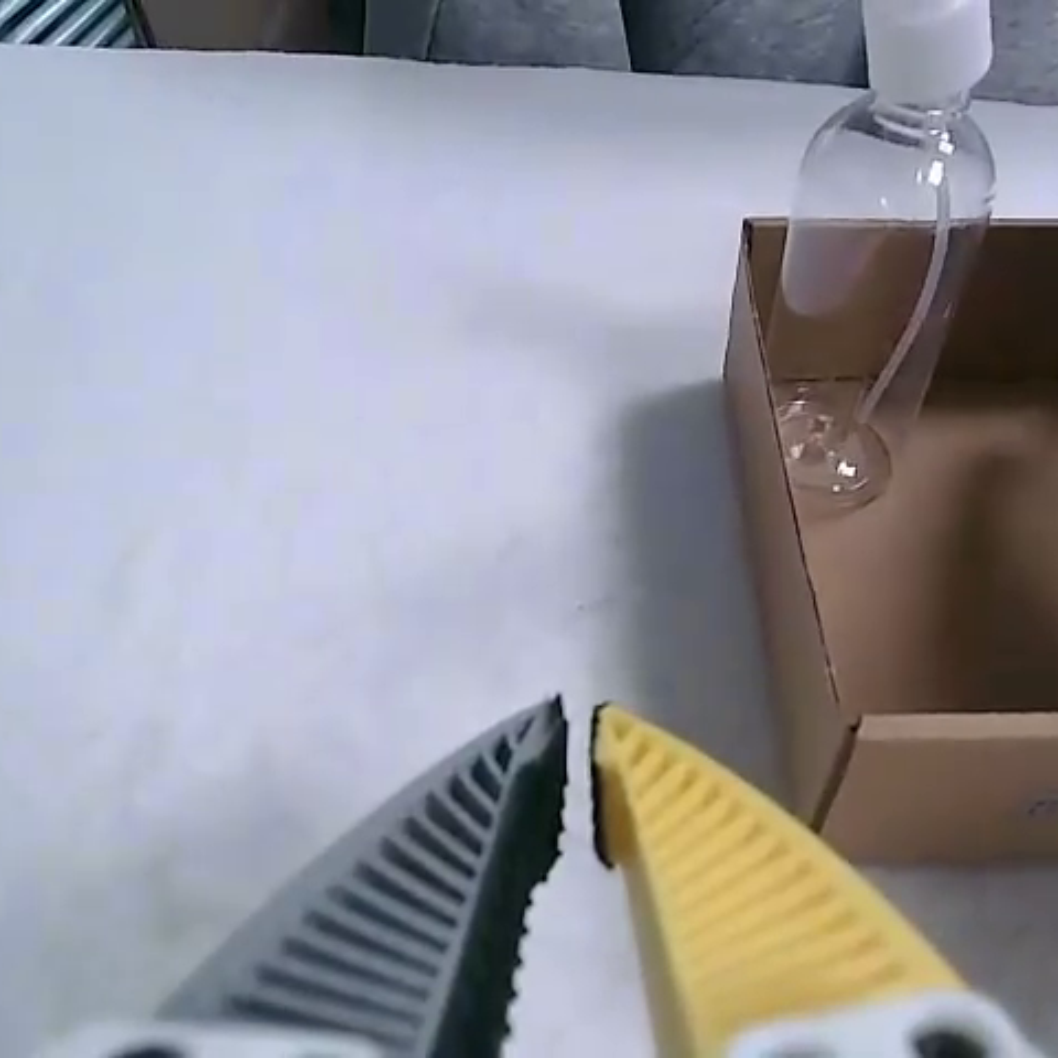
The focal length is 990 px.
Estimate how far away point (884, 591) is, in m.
0.248
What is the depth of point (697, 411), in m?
0.293
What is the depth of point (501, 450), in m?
0.280
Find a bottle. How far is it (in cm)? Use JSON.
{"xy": [893, 197], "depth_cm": 20.9}
